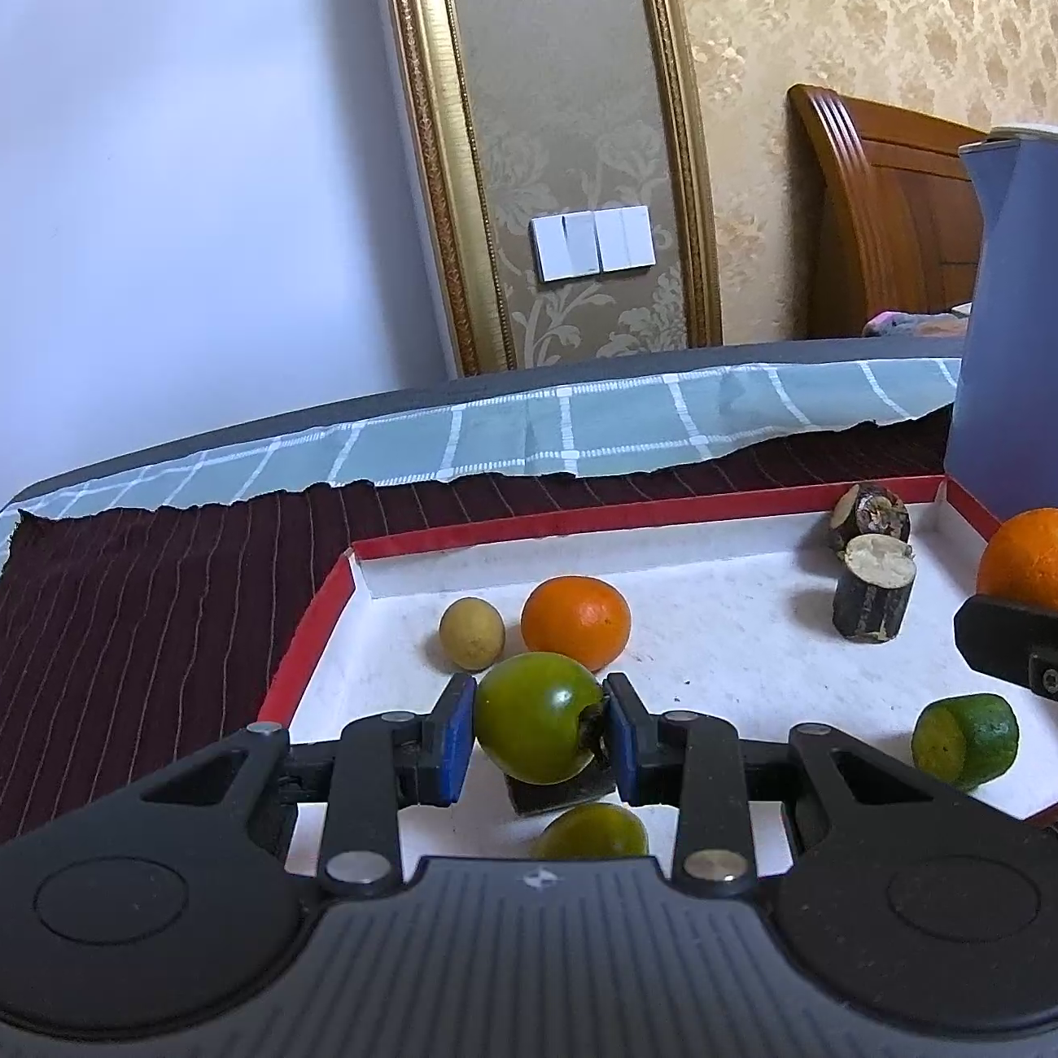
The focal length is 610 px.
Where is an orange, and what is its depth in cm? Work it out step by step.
Pixel: (578, 618)
Edge pixels: (526, 602), (628, 636)
Size in the image = sqrt((628 - 526)^2 + (636 - 602)^2) = 108 px
True size ≈ 4.2 cm
Distance from the camera = focal length * true size / size in the image = 610 * 4.2 / 108 = 23.7 cm
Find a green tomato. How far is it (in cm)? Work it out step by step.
Pixel: (533, 699)
Edge pixels: (525, 781), (545, 653)
Size in the image = sqrt((545 - 525)^2 + (781 - 653)^2) = 130 px
True size ≈ 3.2 cm
Distance from the camera = focal length * true size / size in the image = 610 * 3.2 / 130 = 15.0 cm
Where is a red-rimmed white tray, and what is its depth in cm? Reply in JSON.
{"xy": [727, 582], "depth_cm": 27.8}
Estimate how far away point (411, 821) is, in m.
0.20
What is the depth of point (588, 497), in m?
0.36
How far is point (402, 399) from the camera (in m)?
0.57
